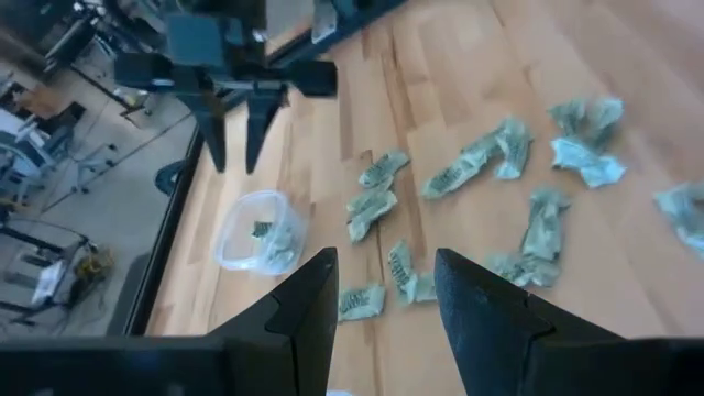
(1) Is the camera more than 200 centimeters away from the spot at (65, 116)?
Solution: yes
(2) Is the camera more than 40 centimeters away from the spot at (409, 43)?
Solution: yes
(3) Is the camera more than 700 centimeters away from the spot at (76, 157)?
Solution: no
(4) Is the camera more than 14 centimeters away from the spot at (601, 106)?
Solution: yes
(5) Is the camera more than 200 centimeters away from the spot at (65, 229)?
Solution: yes
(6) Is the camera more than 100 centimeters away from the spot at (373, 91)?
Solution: no
